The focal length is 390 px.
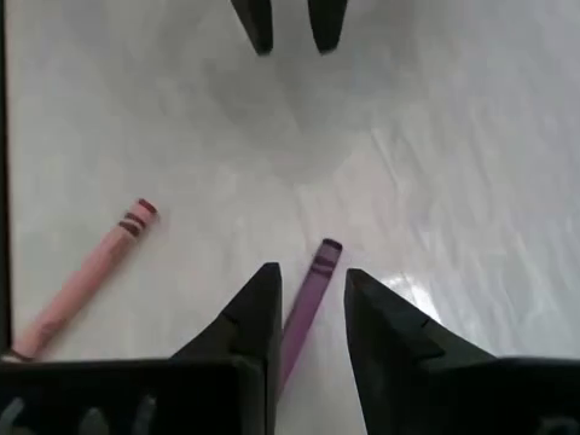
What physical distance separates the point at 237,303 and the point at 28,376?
47 mm

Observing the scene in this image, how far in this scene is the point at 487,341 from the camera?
17.0cm

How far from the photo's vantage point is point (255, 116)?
209mm

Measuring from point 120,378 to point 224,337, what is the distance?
0.031 metres

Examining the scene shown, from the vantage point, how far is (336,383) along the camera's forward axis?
163mm

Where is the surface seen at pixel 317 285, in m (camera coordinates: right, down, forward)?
(0.012, 0.030, 0.173)

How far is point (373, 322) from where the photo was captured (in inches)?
3.24

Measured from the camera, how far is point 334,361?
0.547 feet

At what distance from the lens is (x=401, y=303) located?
8.2 cm

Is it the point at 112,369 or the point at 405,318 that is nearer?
the point at 112,369

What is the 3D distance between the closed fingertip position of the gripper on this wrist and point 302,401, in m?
0.075

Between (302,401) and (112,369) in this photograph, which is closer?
(112,369)

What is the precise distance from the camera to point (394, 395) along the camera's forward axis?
0.243 ft

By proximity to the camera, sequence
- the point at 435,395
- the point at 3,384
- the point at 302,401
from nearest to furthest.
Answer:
the point at 3,384 → the point at 435,395 → the point at 302,401

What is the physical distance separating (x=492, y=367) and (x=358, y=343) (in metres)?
0.047

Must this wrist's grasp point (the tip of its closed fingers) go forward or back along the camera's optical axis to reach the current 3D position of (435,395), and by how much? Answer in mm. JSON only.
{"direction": "back", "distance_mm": 49}

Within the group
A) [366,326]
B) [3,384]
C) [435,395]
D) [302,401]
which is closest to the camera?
[3,384]

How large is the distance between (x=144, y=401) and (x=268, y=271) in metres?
0.066

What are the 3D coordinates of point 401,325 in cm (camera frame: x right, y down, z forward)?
(2.0, 2.0, 7.2)

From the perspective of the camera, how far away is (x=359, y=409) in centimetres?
15.8

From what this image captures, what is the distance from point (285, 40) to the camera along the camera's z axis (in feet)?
0.762

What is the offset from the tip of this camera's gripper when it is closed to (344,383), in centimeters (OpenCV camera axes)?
(1.6, 5.0, 5.4)

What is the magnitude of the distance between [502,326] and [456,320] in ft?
0.069

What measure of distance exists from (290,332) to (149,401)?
134 mm

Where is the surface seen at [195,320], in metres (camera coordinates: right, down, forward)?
(-0.041, 0.045, 0.169)
